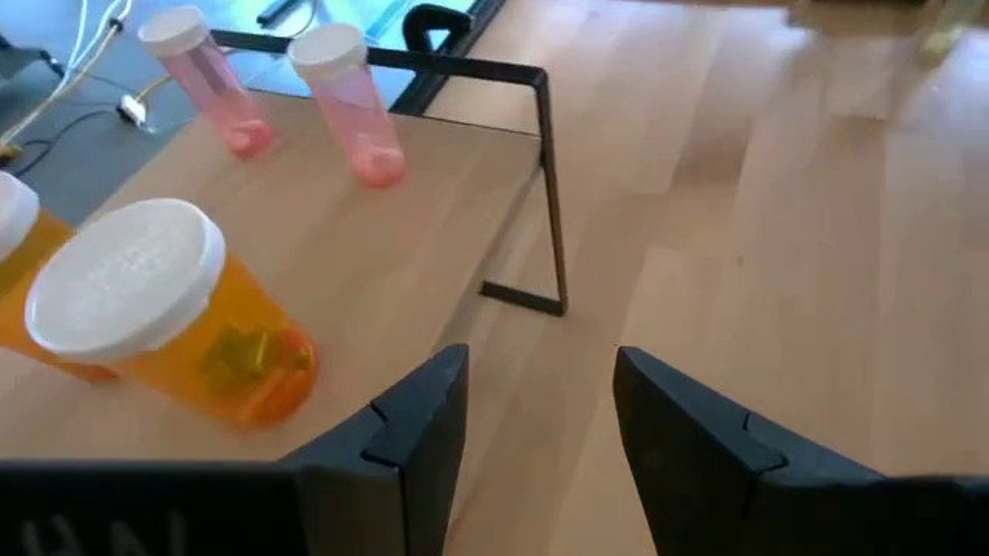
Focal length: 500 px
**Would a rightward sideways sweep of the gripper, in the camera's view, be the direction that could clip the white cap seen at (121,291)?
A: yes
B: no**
B

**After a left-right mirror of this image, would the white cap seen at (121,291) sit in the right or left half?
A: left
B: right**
B

